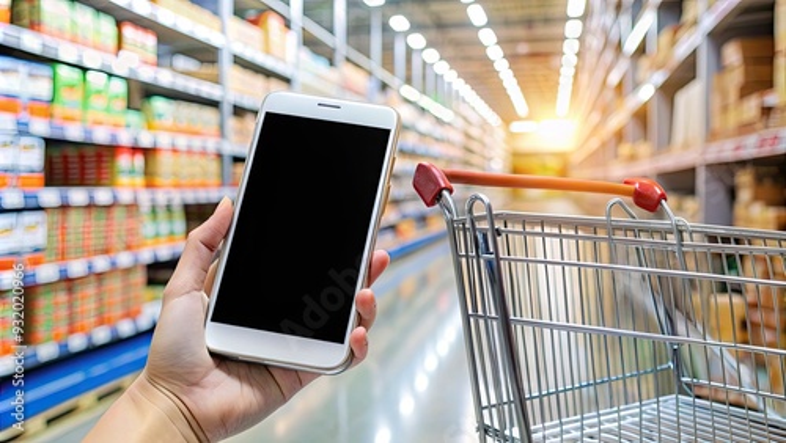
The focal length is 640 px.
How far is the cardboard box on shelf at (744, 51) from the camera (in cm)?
218.6
